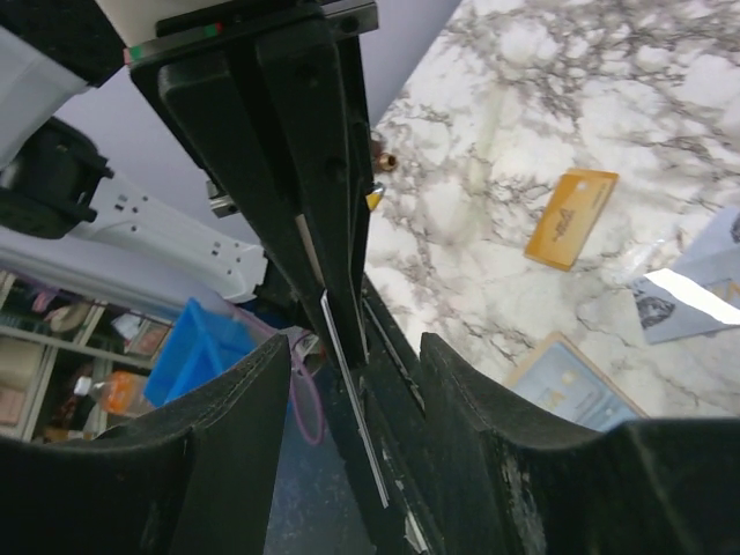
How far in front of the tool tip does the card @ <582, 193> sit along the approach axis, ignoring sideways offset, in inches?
9.7 in
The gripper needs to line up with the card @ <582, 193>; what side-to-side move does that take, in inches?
7.9 in right
